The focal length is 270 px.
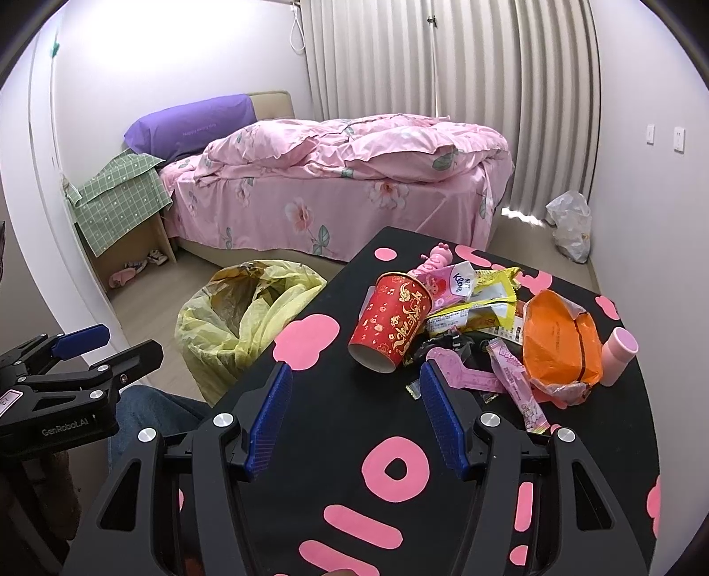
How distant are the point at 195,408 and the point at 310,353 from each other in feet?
1.013

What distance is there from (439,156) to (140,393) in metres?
0.680

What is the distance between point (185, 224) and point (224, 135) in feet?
2.973

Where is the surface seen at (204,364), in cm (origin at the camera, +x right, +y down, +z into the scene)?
(-20.2, 10.1, 31.9)

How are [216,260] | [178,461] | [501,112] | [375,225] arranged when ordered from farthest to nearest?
[501,112]
[216,260]
[375,225]
[178,461]

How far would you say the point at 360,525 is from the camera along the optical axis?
0.149 metres

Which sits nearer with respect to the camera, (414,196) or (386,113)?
(414,196)

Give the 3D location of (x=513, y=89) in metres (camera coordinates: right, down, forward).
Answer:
(1.212, -1.542, 1.423)

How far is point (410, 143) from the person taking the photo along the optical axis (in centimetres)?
53.5

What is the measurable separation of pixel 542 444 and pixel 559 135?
2.379 metres

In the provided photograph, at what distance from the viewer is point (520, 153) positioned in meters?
1.689

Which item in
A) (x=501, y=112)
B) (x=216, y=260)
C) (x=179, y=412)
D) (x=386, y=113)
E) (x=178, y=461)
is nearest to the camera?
(x=178, y=461)

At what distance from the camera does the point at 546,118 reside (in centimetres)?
141.6

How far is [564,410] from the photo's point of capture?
219mm

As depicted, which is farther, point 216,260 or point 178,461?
point 216,260

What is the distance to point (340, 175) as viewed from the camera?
67.9 centimetres

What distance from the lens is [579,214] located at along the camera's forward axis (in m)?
1.280

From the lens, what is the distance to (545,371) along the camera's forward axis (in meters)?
0.228

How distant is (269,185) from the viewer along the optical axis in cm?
84.3

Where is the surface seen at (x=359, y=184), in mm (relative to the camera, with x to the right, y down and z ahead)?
(12, -260, 660)

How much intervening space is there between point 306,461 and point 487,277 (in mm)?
277

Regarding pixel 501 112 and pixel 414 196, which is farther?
pixel 501 112

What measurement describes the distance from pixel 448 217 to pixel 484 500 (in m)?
0.608
